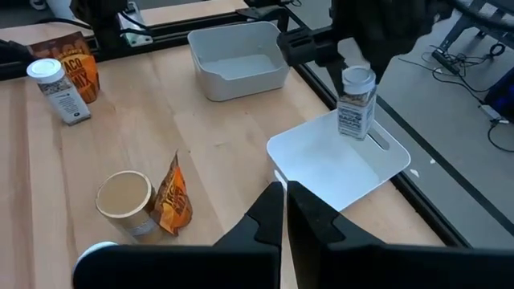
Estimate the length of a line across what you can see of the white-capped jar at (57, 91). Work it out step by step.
Physical size: about 4.5 cm
Edges: (48, 99), (71, 82)
Apparent size = sqrt((71 - 48)^2 + (99 - 82)^2) = 29 px
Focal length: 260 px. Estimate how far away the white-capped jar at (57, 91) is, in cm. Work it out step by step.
Distance from the camera = focal length * physical size / apparent size = 260 * 4.5 / 29 = 40.3 cm
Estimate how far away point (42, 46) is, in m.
0.403
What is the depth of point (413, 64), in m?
2.175
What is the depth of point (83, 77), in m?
0.460
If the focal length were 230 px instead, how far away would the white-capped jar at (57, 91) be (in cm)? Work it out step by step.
Distance from the camera = focal length * physical size / apparent size = 230 * 4.5 / 29 = 35.7 cm
